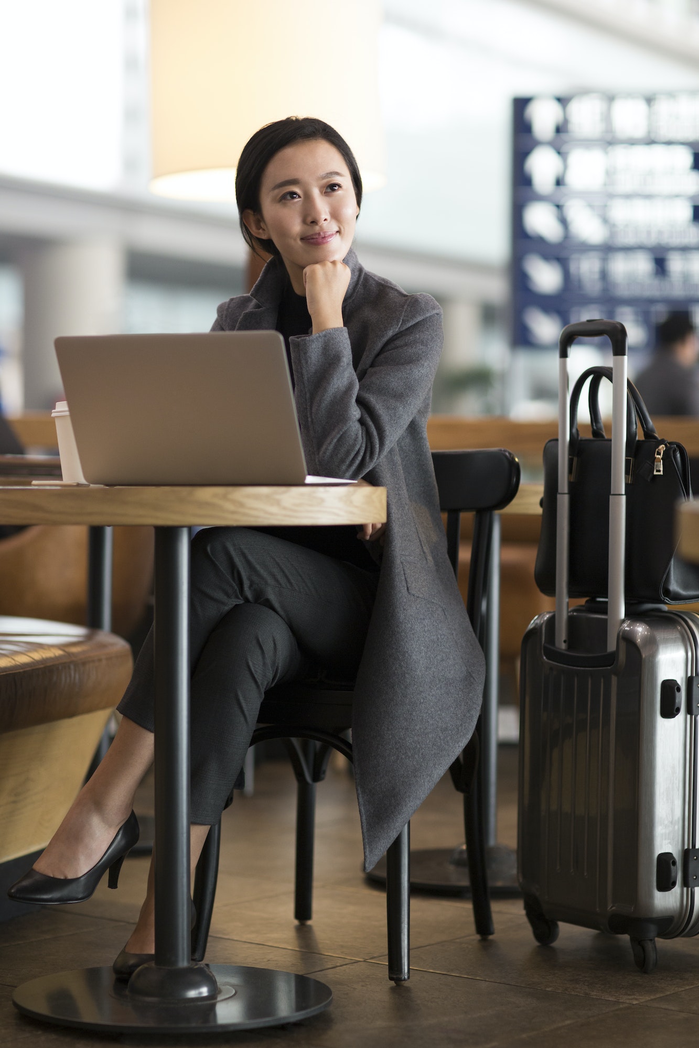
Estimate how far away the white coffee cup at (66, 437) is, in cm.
357.6
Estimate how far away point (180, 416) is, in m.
3.375
